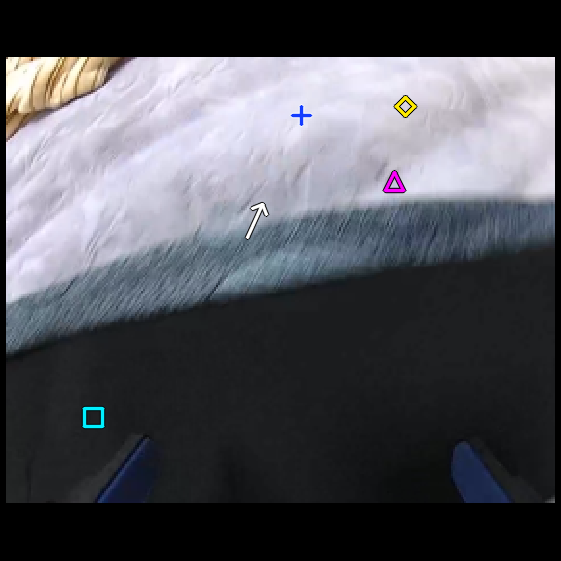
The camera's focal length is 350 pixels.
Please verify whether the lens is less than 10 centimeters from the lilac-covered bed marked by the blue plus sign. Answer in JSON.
{"answer": false}

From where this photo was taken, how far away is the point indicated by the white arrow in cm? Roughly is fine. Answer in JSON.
{"answer_cm": 18}

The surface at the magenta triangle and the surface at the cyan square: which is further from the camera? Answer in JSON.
{"answer": "surface at the magenta triangle"}

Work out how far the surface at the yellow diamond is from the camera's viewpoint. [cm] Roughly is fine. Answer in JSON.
{"answer_cm": 19}

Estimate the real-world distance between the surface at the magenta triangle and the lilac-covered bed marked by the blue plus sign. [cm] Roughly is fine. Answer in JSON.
{"answer_cm": 7}

